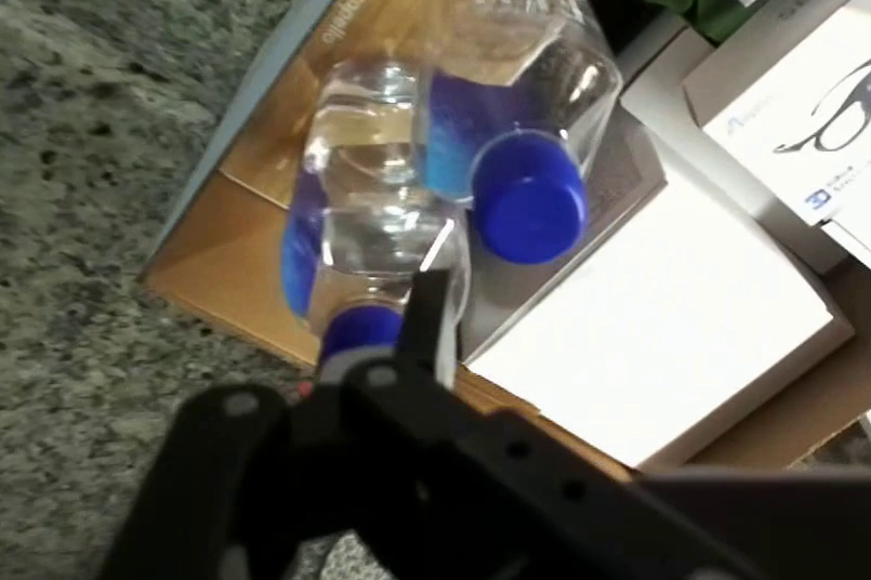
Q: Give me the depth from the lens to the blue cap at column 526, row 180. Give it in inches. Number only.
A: 7.5
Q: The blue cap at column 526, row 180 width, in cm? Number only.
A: 2.7
